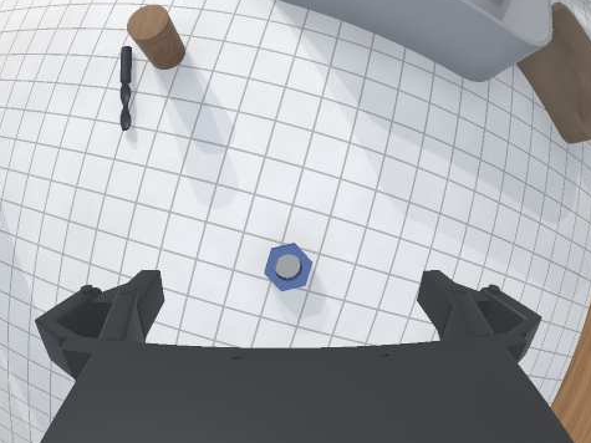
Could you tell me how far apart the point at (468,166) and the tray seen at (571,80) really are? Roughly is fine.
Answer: Around 0.22m.
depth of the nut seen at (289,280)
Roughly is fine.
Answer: About 0.25m from the camera.
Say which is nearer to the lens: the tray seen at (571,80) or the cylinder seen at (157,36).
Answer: The cylinder is nearer the lens.
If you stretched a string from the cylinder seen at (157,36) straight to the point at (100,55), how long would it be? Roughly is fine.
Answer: It's about 0.10m.
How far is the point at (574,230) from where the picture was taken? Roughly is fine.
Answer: Maybe 0.29m.
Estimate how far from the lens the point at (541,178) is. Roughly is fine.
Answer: Maybe 0.28m.
